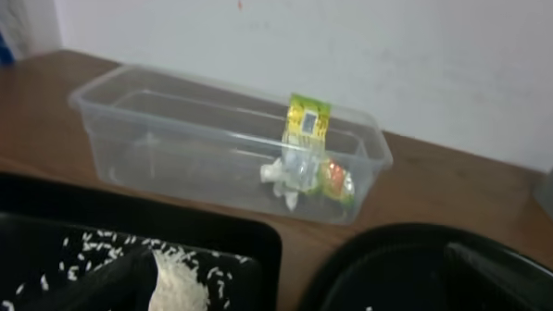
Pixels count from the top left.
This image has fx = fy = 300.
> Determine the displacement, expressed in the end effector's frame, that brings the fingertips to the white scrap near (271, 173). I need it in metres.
Shift 0.027 metres left, 0.082 metres down and 0.200 metres forward.
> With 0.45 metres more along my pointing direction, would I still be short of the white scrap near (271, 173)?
no
